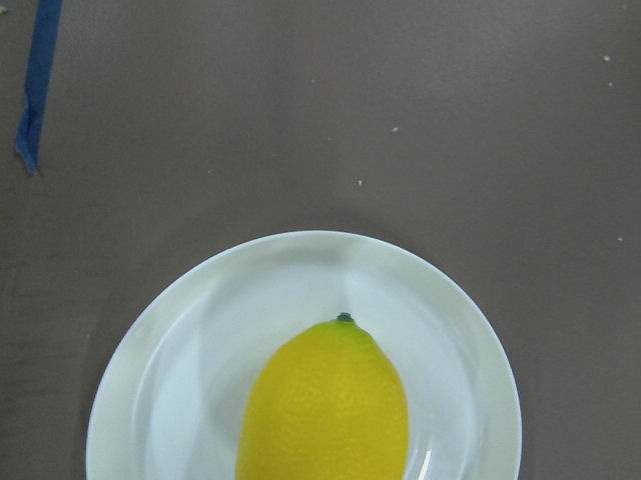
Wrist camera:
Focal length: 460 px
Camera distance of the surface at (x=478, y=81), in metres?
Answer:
0.212
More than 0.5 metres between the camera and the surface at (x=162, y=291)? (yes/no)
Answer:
No.
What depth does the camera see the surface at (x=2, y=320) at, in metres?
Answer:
0.196
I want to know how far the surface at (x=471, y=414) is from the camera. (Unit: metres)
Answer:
0.204
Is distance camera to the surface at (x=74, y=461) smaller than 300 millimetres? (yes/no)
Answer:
Yes.
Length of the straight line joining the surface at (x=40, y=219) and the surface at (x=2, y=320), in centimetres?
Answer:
4.6
